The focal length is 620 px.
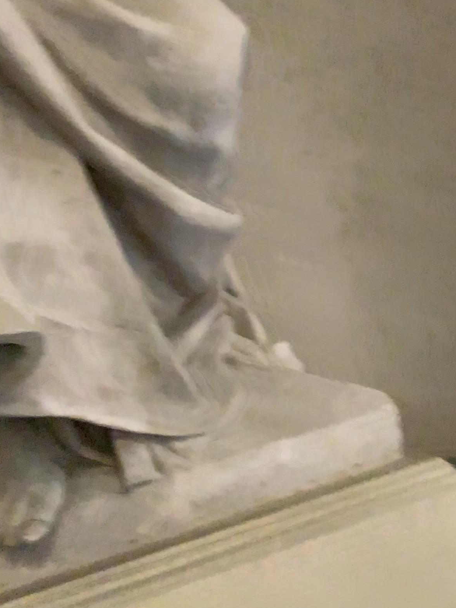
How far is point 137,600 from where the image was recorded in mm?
1252

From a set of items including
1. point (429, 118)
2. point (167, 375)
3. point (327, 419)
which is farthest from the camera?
point (429, 118)

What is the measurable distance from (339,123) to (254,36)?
48cm

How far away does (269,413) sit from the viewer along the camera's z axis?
5.09 ft

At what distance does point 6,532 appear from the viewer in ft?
3.89

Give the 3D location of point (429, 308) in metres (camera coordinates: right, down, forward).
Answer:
(0.74, 0.02, 2.32)

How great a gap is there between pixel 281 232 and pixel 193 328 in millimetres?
856

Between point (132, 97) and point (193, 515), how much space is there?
91cm

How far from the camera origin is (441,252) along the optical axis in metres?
2.27

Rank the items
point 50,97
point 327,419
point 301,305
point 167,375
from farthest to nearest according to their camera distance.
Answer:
point 301,305, point 327,419, point 167,375, point 50,97

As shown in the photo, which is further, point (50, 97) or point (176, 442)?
point (176, 442)

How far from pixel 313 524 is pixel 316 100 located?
5.23 feet

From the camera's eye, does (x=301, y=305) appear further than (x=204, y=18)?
Yes

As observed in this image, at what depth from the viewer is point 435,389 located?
7.71ft

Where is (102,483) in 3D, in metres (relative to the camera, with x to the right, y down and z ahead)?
(-0.27, 0.39, 1.34)

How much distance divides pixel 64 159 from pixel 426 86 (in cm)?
156

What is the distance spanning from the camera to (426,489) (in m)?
1.50

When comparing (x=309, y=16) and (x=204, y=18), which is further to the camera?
(x=309, y=16)

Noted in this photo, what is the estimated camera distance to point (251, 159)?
2.42 meters

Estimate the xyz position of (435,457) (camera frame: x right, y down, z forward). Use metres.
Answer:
(0.72, 0.53, 2.19)

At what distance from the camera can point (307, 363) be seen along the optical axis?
8.05 ft

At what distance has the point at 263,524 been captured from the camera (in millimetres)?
1380

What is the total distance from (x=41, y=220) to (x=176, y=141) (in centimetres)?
34
